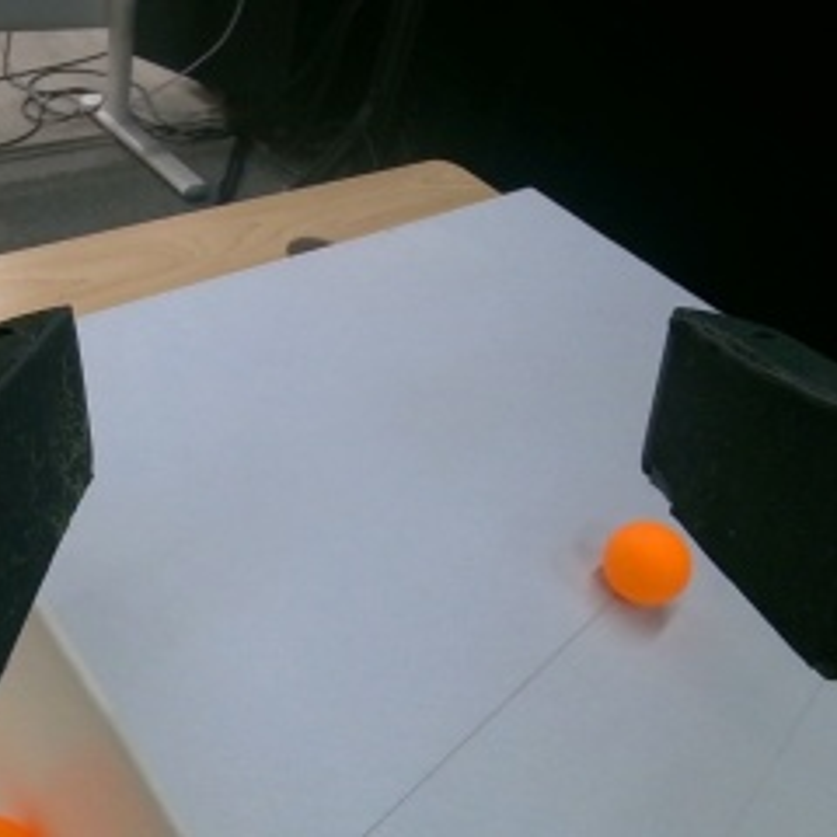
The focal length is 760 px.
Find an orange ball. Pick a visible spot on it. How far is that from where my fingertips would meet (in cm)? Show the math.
Where the fingertips would meet: pixel (353, 385), depth: about 10.8 cm
Orange ball: pixel (646, 552), depth: about 35.3 cm
Forward = object depth - fingertip depth = 35.3 - 10.8 = 24.5 cm
Right of the fingertips: about 14.8 cm
Down from the fingertips: about 6.7 cm
Distance = sqrt(forward^2 + right^2 + down^2) = sqrt(24.5^2 + 14.8^2 + 6.7^2) = 29.4 cm
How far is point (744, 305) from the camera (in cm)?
124.1
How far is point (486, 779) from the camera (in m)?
0.292
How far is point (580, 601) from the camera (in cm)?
36.7
